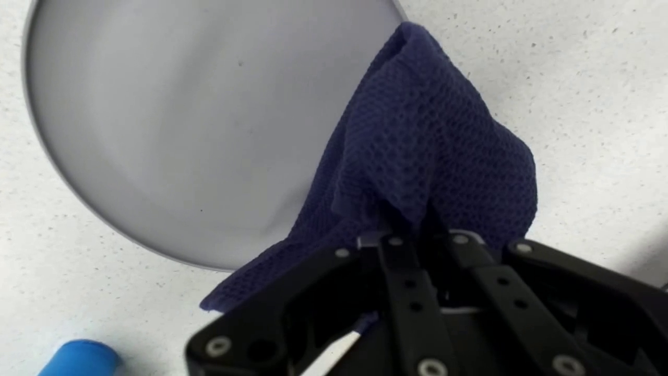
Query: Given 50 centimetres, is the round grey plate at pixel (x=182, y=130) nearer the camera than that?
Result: Yes
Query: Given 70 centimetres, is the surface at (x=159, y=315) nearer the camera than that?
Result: Yes
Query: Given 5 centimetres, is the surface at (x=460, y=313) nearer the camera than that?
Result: No
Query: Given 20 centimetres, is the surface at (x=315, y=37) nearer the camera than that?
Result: No
